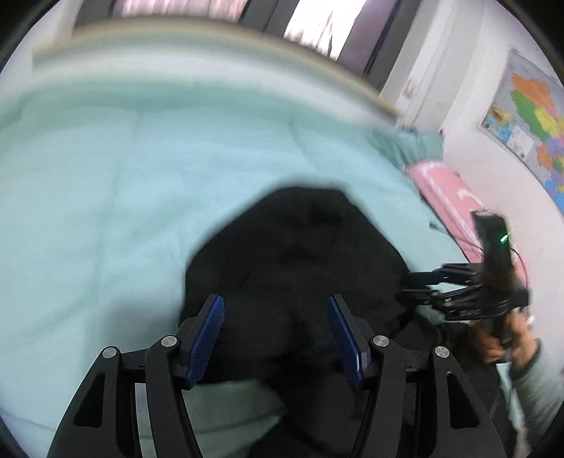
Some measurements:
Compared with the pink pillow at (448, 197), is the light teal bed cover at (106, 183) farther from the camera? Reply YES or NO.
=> NO
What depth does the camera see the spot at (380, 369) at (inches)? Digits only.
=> 2.4
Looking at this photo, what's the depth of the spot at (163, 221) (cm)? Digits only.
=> 20.2
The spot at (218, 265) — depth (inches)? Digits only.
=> 7.4
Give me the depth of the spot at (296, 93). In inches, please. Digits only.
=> 22.8
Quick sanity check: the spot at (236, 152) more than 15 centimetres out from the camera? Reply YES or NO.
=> YES
